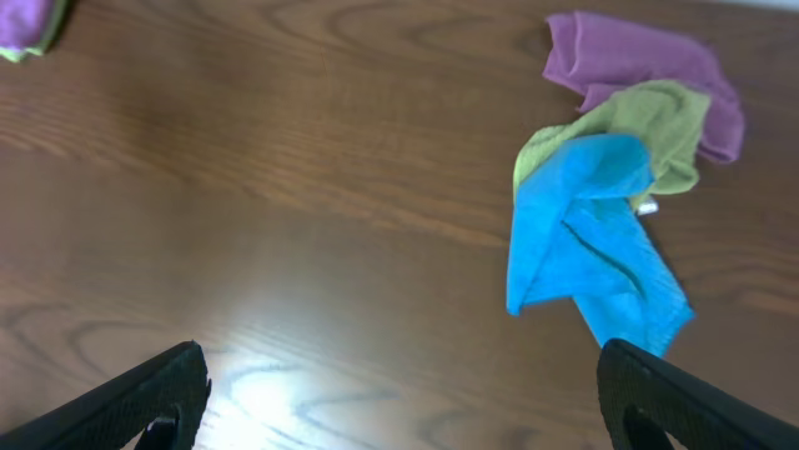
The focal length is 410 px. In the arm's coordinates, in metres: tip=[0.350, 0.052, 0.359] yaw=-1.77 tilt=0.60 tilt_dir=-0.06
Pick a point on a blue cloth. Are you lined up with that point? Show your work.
Blue cloth: pixel (583, 255)
Spot straight below the gripper: (426, 308)
Offset right in the picture ~ 0.161 m
Offset up in the picture ~ 0.057 m
Picture right, in the arm's axes = (cos(yaw), sin(yaw)) = (cos(-1.77), sin(-1.77)) = (-0.198, -0.980)
Picture up, in the arm's axes = (-sin(yaw), cos(yaw)) = (0.980, -0.198)
Move = offset right * picture right + offset up * picture up = 0.161 * (-0.198, -0.980) + 0.057 * (0.980, -0.198) = (0.024, -0.169) m
Goal = tip + move = (0.350, 0.052) + (0.024, -0.169) = (0.374, -0.117) m
Length of the move = sqrt(0.024**2 + (-0.169)**2) = 0.171 m
Lined up (within 0.02 m)? 0.171 >= 0.02, so no
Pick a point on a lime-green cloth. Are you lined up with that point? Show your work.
Lime-green cloth: pixel (656, 111)
Spot straight below the gripper: (426, 308)
Offset right in the picture ~ 0.229 m
Offset up in the picture ~ 0.196 m
Picture right, in the arm's axes = (cos(yaw), sin(yaw)) = (cos(-1.77), sin(-1.77)) = (-0.198, -0.980)
Picture up, in the arm's axes = (-sin(yaw), cos(yaw)) = (0.980, -0.198)
Move = offset right * picture right + offset up * picture up = 0.229 * (-0.198, -0.980) + 0.196 * (0.980, -0.198) = (0.147, -0.263) m
Goal = tip + move = (0.350, 0.052) + (0.147, -0.263) = (0.497, -0.211) m
Length of the move = sqrt(0.147**2 + (-0.263)**2) = 0.301 m
Lined up (within 0.02 m)? 0.301 >= 0.02, so no
